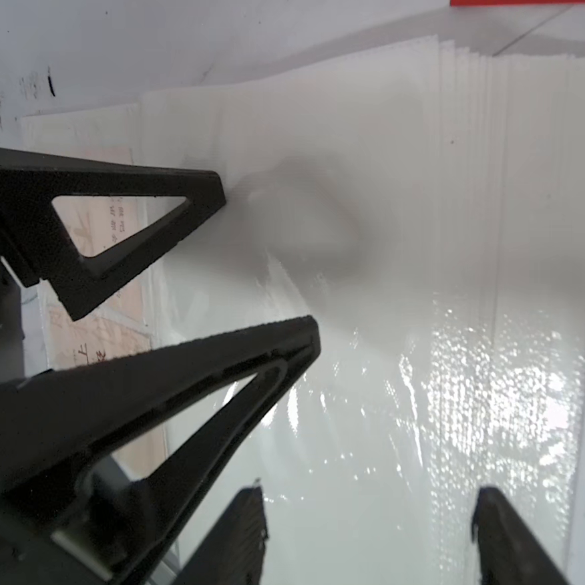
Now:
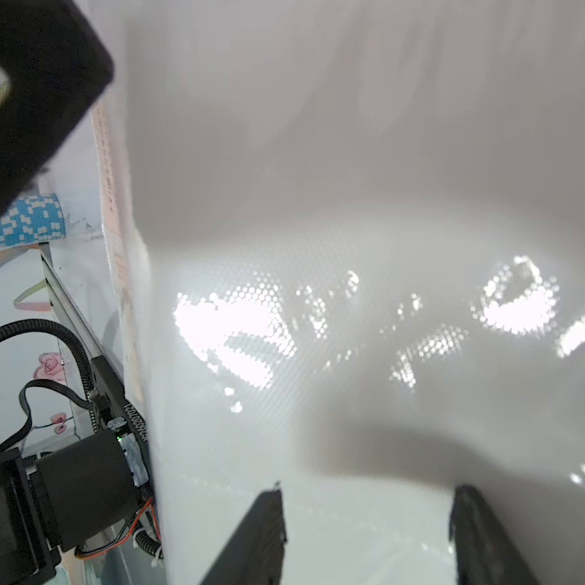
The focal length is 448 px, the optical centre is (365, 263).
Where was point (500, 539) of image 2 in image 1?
on the gripper
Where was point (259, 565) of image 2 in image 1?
on the gripper
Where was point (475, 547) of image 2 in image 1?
on the gripper
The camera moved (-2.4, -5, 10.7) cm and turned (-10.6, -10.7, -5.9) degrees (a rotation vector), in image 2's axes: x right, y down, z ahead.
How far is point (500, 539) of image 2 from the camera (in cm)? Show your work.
In image 1: it moves with the camera, so can't triangulate
Depth ≈ 7.8 cm
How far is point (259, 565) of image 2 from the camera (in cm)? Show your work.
In image 1: it moves with the camera, so can't triangulate
Depth ≈ 8.2 cm
